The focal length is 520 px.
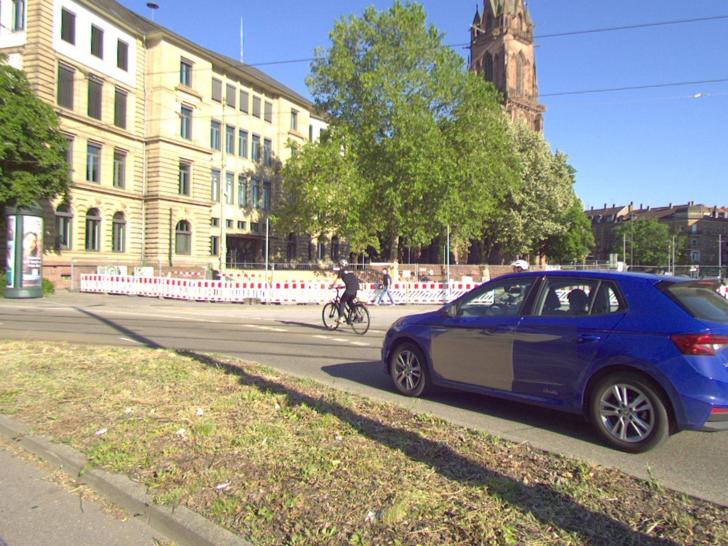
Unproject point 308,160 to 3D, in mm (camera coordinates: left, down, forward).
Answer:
(3722, -7345, 35173)

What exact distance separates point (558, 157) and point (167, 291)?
116ft

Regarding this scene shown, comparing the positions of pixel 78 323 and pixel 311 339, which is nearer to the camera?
pixel 311 339

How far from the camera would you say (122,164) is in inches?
1596

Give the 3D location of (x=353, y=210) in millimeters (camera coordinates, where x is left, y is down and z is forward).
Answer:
(674, -4317, 36691)

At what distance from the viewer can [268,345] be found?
1091 centimetres

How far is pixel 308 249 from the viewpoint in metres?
58.7

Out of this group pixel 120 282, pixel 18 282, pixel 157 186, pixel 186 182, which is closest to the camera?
pixel 18 282

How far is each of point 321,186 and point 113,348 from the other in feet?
85.6

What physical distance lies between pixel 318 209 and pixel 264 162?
20.1 m

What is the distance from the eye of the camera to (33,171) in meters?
28.3

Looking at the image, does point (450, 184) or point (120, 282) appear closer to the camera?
point (120, 282)

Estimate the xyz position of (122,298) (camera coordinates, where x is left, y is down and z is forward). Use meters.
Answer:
(13.12, 1.34, 29.07)

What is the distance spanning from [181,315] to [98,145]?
24639 millimetres

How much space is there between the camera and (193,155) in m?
44.1

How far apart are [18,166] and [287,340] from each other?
2274 cm

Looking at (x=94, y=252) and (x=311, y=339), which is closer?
(x=311, y=339)

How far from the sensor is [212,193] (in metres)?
47.0

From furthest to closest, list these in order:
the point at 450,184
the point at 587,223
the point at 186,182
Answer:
the point at 587,223
the point at 186,182
the point at 450,184

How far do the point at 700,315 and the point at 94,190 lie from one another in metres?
40.0

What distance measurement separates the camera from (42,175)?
29.2 metres

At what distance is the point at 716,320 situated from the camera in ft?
12.1

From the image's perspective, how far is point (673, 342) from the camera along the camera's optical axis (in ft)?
12.5
